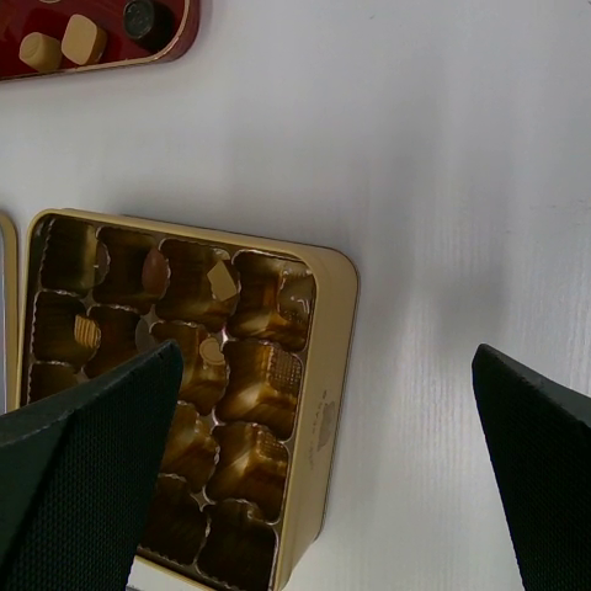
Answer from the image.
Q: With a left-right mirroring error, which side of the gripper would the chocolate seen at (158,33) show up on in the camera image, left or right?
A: Right.
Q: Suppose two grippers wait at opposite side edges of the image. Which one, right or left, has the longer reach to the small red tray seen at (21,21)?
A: Right.
